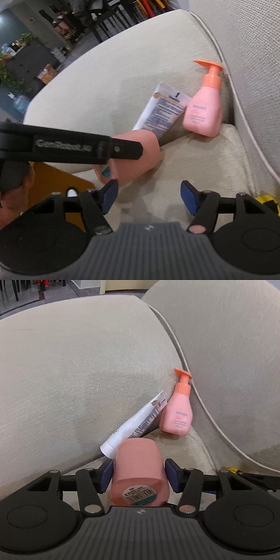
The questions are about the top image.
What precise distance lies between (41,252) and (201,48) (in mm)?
230

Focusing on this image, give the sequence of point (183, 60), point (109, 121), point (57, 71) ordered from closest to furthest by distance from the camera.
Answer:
point (183, 60) → point (109, 121) → point (57, 71)

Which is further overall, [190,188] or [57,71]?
[57,71]

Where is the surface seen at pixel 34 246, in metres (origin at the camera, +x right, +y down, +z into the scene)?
(-0.041, 0.039, 0.040)

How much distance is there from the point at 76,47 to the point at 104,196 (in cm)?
377.3

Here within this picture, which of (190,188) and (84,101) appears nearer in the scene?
(190,188)

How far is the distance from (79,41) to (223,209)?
4.218 meters

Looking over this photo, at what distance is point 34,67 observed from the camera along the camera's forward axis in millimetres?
2240

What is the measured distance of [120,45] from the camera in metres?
0.232

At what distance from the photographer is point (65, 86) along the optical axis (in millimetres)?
295

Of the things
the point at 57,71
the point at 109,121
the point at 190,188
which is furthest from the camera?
the point at 57,71

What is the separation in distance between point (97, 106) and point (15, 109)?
2.792m

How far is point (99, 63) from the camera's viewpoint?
0.249 m

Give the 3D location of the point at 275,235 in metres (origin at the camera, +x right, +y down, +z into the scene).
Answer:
(0.053, 0.038, 0.038)

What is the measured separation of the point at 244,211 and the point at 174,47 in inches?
7.85

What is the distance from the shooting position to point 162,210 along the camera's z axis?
184 millimetres

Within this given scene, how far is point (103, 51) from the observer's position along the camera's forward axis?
0.253 m

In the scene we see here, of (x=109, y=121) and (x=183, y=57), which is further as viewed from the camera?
(x=109, y=121)

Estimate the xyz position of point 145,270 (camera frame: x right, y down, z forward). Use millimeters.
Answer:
(1, 39, 36)

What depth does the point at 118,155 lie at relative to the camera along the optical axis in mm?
141

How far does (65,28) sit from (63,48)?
2.607ft

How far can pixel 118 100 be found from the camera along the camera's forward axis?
0.727ft

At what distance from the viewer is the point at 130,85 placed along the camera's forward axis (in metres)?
0.212
